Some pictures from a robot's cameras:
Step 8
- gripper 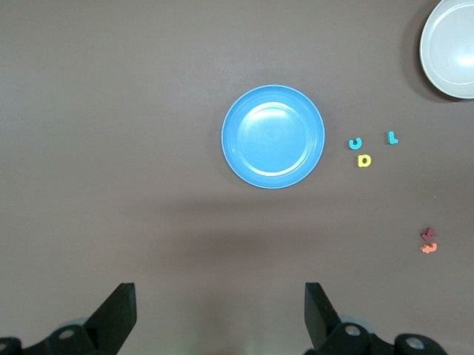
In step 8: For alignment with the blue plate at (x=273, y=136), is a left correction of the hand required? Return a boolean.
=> false
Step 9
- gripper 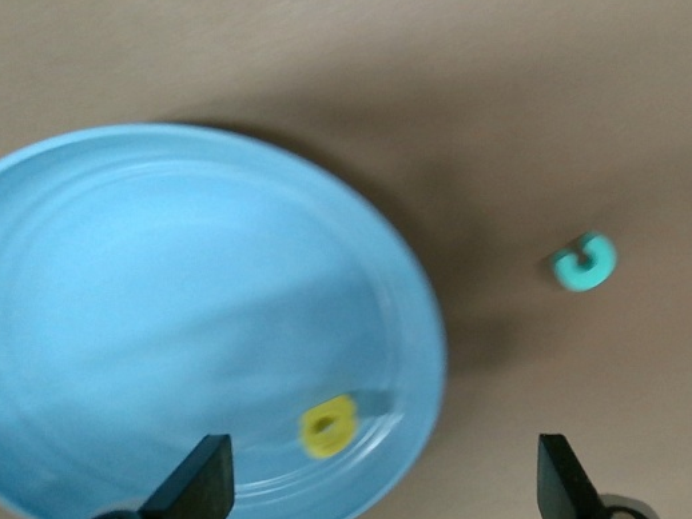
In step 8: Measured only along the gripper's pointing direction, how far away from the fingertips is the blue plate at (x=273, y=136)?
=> 414 mm ahead.
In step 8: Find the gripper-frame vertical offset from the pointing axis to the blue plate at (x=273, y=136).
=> 114 mm up in the wrist view.
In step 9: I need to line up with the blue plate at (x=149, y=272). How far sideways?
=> For the blue plate at (x=149, y=272): 97 mm to the left.
